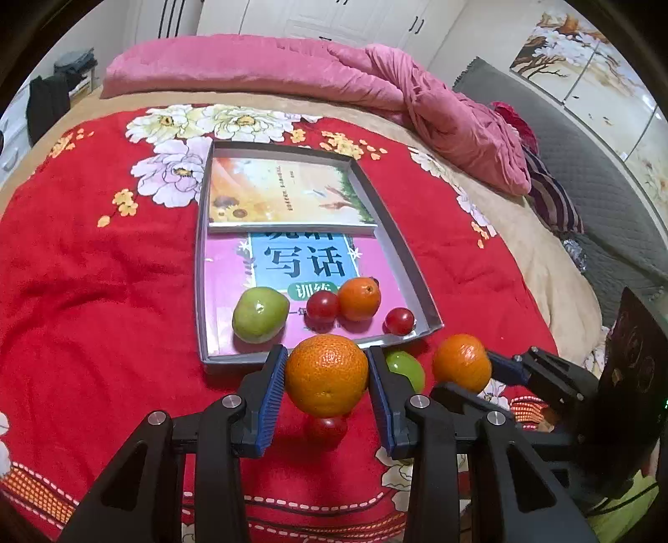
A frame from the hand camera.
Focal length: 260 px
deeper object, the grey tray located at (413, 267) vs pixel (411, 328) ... grey tray located at (413, 267)
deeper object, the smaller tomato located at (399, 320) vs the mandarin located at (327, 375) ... smaller tomato
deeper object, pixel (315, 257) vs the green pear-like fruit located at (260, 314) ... pixel (315, 257)
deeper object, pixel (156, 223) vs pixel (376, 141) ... pixel (376, 141)
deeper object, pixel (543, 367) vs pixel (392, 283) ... pixel (392, 283)
